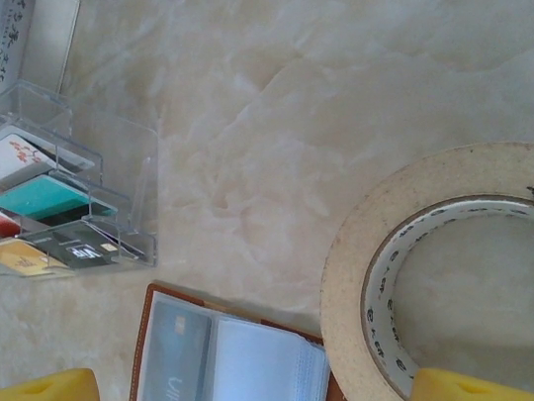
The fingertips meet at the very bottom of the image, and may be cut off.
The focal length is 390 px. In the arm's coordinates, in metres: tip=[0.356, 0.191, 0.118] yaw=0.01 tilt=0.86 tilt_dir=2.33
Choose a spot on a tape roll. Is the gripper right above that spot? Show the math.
Tape roll: at (487, 178)
Spot straight below the gripper: (368, 354)
Offset right in the image ≈ 0.045 m
Offset up in the image ≈ 0.061 m
Image right, in the arm's axes = (cos(yaw), sin(yaw)) = (cos(0.01), sin(0.01)) = (1.000, 0.010)
Image up, in the arm's axes = (-sin(yaw), cos(yaw)) = (-0.010, 1.000)
Move = offset right × image right + offset up × image up = 0.045 × (1.000, 0.010) + 0.061 × (-0.010, 1.000) = (0.044, 0.061) m
Target = tip + move = (0.356, 0.191) + (0.044, 0.061) = (0.400, 0.252) m
Distance to move = √(0.044² + 0.061²) = 0.075 m
Lined up (within 0.02 m)? 0.075 ≥ 0.02, so no
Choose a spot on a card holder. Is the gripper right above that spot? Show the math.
Card holder: at (234, 393)
Spot straight below the gripper: (368, 354)
Offset right in the image ≈ -0.087 m
Offset up in the image ≈ -0.031 m
Image right, in the arm's axes = (cos(yaw), sin(yaw)) = (cos(0.01), sin(0.01)) = (1.000, 0.010)
Image up, in the arm's axes = (-sin(yaw), cos(yaw)) = (-0.010, 1.000)
Move = offset right × image right + offset up × image up = -0.087 × (1.000, 0.010) + (-0.031) × (-0.010, 1.000) = (-0.087, -0.032) m
Target = tip + move = (0.356, 0.191) + (-0.087, -0.032) = (0.269, 0.159) m
Distance to move = √((-0.087)² + (-0.032)²) = 0.093 m
Lined up (within 0.02 m)? 0.093 ≥ 0.02, so no
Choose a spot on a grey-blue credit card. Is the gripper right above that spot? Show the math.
Grey-blue credit card: at (172, 370)
Spot straight below the gripper: (368, 354)
Offset right in the image ≈ -0.138 m
Offset up in the image ≈ -0.025 m
Image right, in the arm's axes = (cos(yaw), sin(yaw)) = (cos(0.01), sin(0.01)) = (1.000, 0.010)
Image up, in the arm's axes = (-sin(yaw), cos(yaw)) = (-0.010, 1.000)
Move = offset right × image right + offset up × image up = -0.138 × (1.000, 0.010) + (-0.025) × (-0.010, 1.000) = (-0.138, -0.026) m
Target = tip + move = (0.356, 0.191) + (-0.138, -0.026) = (0.218, 0.165) m
Distance to move = √((-0.138)² + (-0.026)²) = 0.140 m
Lined up (within 0.02 m)? 0.140 ≥ 0.02, so no
